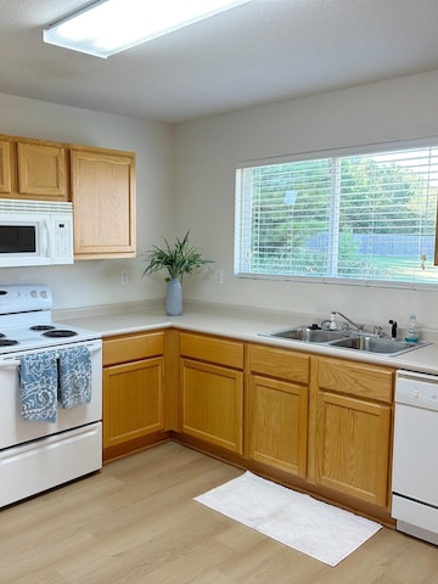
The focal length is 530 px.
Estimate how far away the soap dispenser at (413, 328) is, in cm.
300.0
